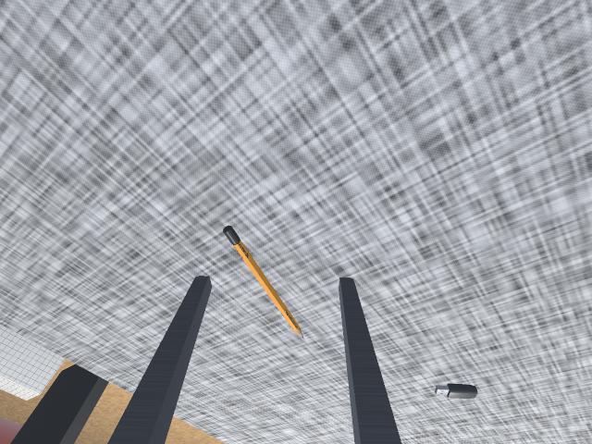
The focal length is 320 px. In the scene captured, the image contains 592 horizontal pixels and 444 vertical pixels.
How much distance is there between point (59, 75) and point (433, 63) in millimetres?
207

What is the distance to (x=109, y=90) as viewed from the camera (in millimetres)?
184

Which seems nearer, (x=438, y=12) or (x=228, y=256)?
(x=438, y=12)

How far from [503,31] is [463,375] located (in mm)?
315

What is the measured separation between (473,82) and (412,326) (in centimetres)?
20.8

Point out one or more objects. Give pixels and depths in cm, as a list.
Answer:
- plug (457, 390): 33.1 cm
- pencil (261, 277): 25.8 cm

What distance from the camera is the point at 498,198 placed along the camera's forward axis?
0.20 meters

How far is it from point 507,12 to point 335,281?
19.8cm

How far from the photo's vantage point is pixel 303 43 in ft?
0.53

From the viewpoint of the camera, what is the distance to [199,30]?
0.16 metres

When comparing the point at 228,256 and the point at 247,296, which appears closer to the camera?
the point at 228,256

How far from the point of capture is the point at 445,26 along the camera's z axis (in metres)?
0.15

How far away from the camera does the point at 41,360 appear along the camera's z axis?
5.689 ft

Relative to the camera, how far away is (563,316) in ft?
0.86

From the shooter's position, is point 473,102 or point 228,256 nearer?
point 473,102

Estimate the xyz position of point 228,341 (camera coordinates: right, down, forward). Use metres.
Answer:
(-0.071, 0.126, 0.332)

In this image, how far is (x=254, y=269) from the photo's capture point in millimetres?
252

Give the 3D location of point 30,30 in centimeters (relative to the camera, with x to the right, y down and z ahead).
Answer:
(-14.2, -10.2, 16.9)
